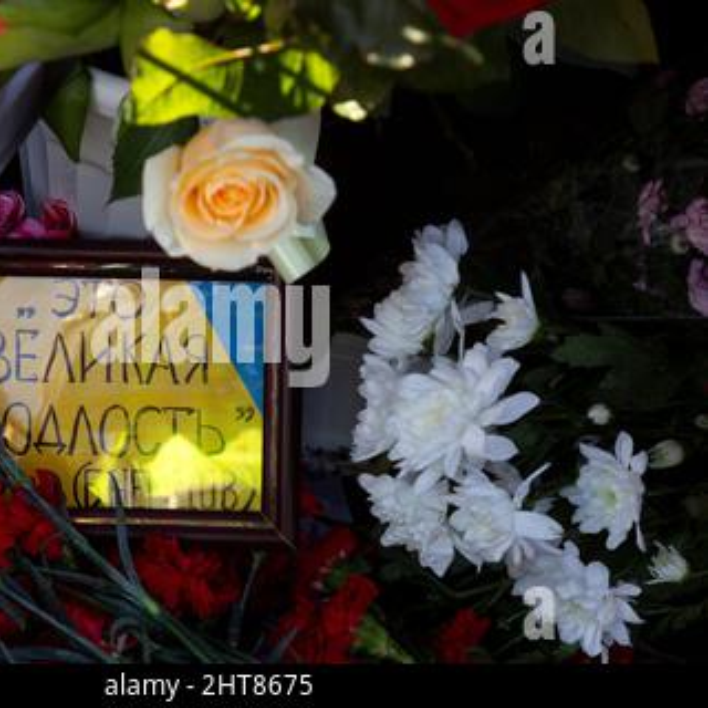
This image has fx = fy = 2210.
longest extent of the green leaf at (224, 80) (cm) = 8.3
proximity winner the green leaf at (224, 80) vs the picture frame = green leaf
